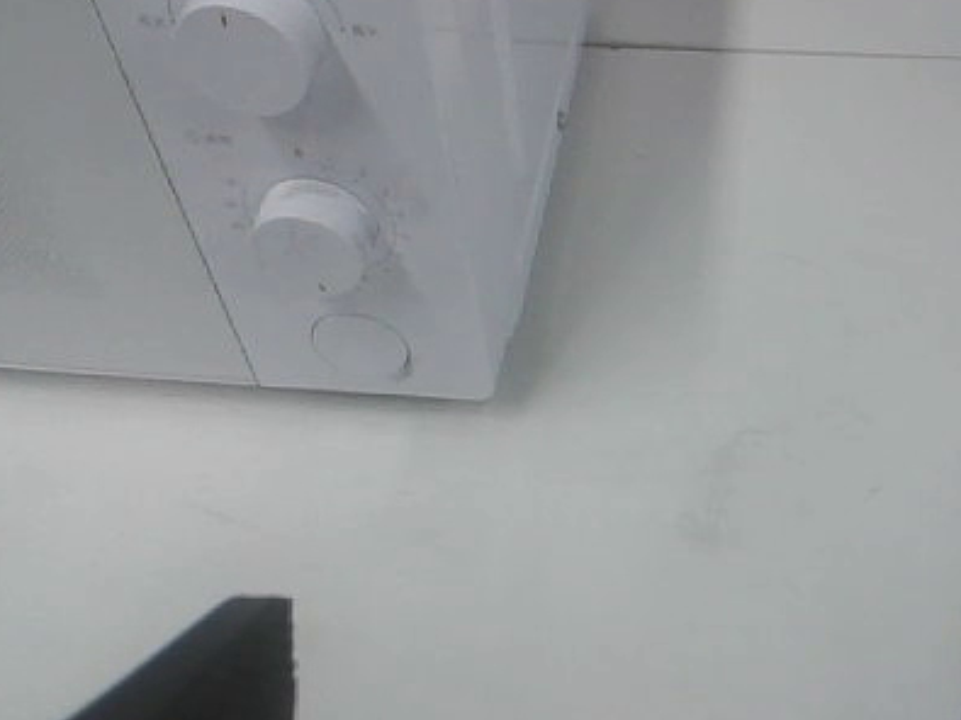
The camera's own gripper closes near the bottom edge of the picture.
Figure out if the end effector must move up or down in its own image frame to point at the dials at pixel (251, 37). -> up
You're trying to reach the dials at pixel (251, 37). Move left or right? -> left
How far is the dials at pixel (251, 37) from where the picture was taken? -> 12.4 in
